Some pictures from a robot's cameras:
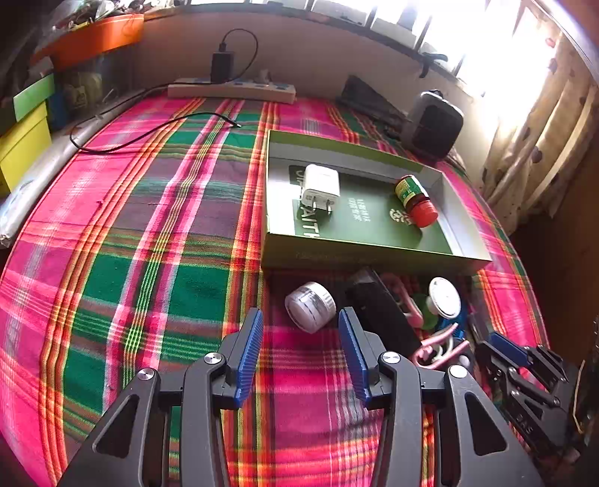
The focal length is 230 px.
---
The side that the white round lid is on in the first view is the right.
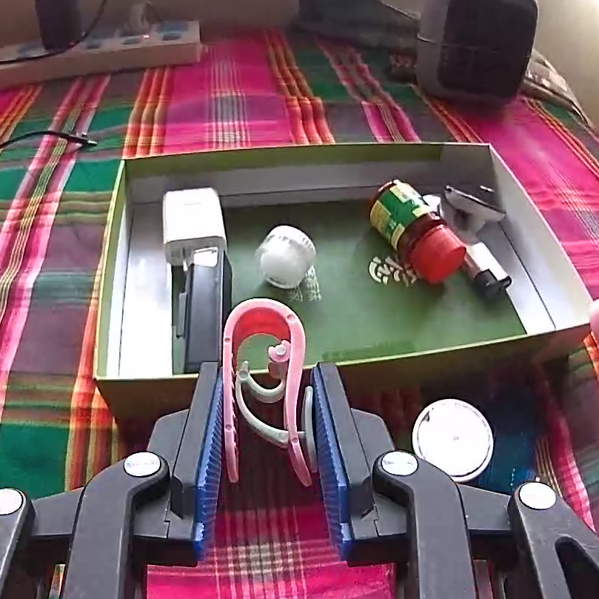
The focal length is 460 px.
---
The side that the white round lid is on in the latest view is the right.
